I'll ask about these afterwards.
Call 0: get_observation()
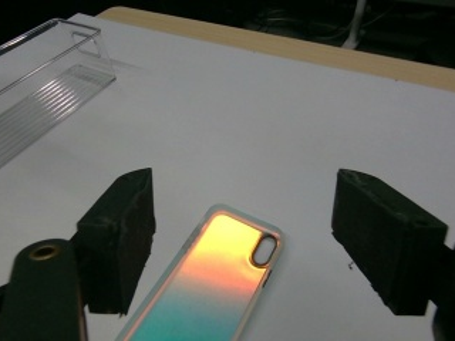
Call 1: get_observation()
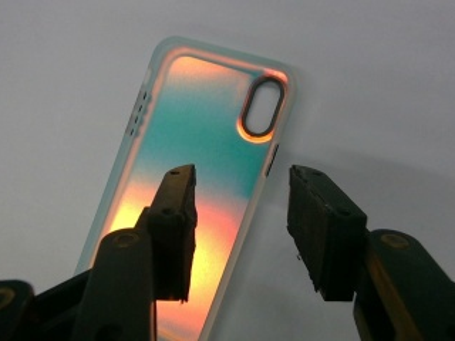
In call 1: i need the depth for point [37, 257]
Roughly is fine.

167 mm

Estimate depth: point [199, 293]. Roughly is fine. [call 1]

150 mm

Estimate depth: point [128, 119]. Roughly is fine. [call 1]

161 mm

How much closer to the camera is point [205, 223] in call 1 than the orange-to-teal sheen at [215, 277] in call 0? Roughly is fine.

98 mm

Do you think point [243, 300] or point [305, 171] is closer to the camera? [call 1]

point [305, 171]

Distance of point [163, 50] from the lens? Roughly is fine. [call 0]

495 mm

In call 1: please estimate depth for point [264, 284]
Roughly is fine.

145 mm

